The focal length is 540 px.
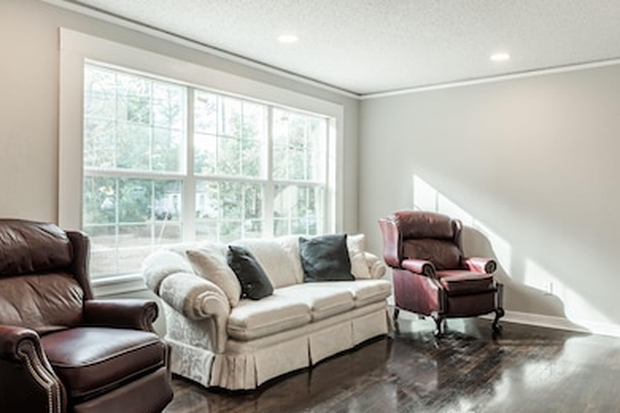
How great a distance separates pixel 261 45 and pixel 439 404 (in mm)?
3005

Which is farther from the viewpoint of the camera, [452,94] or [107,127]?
[452,94]

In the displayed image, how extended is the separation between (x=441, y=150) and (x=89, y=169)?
11.9 ft

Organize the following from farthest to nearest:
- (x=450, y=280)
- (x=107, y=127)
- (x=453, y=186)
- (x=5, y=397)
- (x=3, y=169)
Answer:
(x=453, y=186) → (x=450, y=280) → (x=107, y=127) → (x=3, y=169) → (x=5, y=397)

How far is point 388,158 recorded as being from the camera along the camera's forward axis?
617 cm

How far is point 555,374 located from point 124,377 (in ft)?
9.31

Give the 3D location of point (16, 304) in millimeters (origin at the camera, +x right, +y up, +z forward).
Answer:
(-1446, -482, 2625)

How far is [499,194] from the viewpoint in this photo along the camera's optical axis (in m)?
5.41

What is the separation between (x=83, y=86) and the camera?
11.5 feet

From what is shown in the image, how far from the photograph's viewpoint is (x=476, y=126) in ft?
18.3

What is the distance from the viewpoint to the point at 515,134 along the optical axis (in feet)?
17.5

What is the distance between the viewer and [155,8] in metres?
3.59

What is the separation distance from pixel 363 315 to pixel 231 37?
244cm

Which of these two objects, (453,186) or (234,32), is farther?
(453,186)

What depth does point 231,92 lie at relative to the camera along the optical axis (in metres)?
4.65

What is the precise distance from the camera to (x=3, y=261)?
8.76 ft

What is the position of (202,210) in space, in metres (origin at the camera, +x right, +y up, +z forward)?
(-0.89, -0.03, 4.47)

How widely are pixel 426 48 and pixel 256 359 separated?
9.28 feet

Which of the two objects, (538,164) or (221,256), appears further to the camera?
(538,164)

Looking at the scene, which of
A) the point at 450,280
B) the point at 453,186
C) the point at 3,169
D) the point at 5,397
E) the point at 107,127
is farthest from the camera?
the point at 453,186

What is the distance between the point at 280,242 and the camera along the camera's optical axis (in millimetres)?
4608

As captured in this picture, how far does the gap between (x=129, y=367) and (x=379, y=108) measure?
4.57 metres

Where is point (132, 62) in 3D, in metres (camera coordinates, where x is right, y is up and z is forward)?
(-1.25, 1.01, 3.80)
